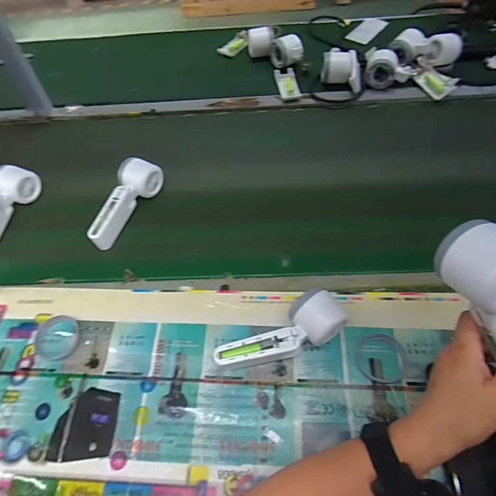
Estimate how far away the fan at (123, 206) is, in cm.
60.8
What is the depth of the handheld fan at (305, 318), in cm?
44.9
